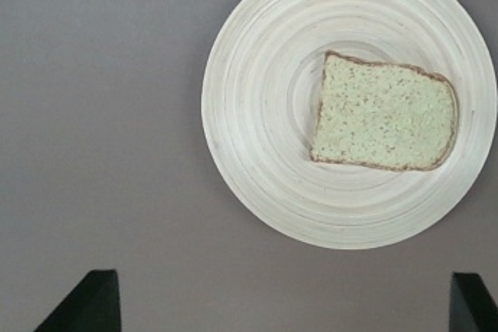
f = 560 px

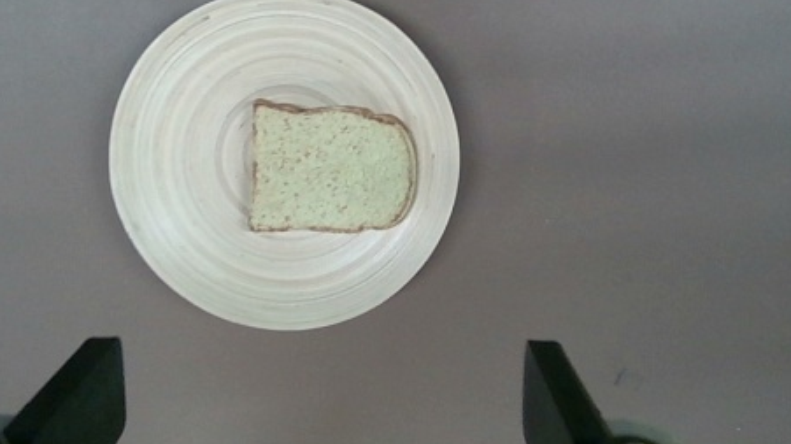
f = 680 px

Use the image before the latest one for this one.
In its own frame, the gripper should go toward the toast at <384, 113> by 76 mm right and 4 mm up.
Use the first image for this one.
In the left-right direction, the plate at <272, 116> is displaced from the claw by 41 mm left.
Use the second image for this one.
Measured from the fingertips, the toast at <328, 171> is 434 mm away.
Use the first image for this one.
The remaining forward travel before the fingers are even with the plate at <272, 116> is 442 mm.
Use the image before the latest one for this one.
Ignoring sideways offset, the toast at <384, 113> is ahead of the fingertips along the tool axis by 419 mm.
